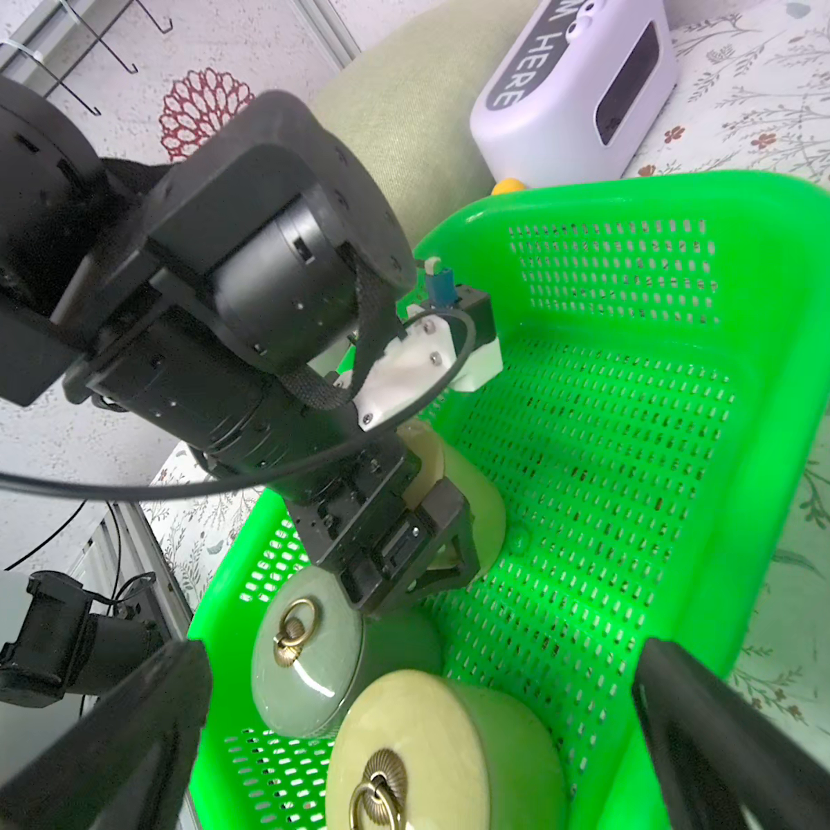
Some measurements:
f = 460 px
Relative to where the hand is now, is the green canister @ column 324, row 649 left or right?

Going by the photo, left.

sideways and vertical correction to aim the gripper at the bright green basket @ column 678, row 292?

Adjust 15.0cm to the right and 2.2cm up.

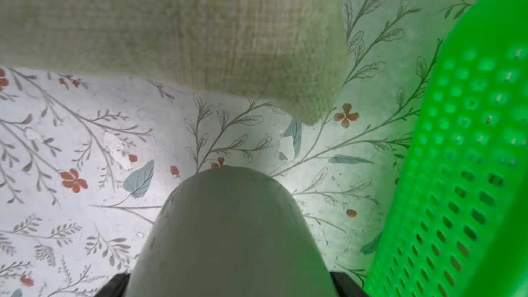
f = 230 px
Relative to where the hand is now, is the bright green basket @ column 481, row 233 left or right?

Going by the photo, right.

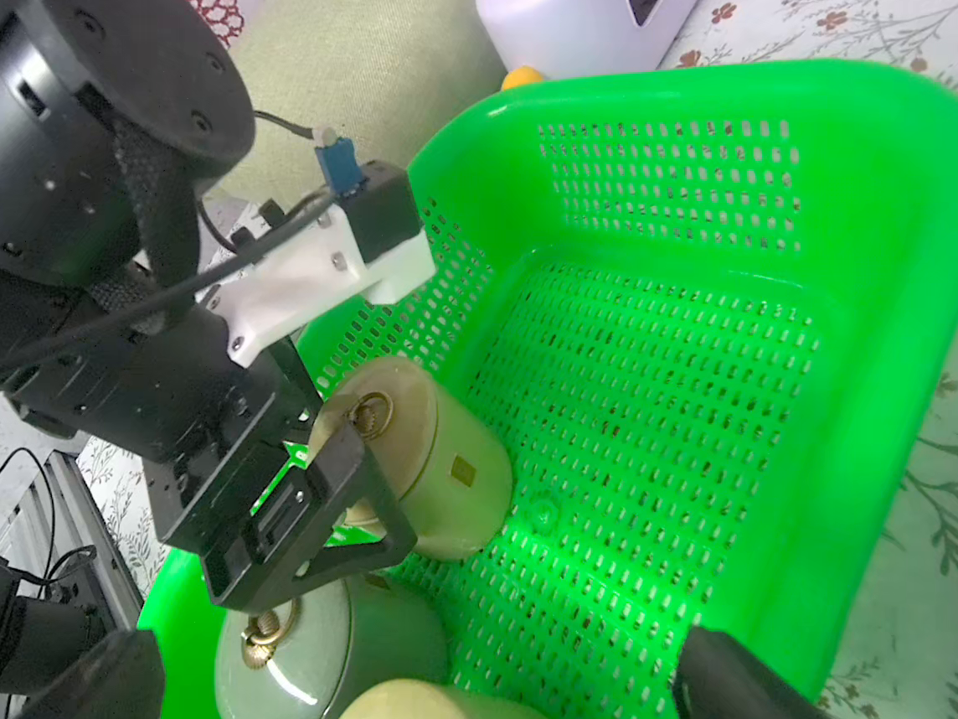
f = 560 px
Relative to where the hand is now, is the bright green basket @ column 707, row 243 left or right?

Going by the photo, right.

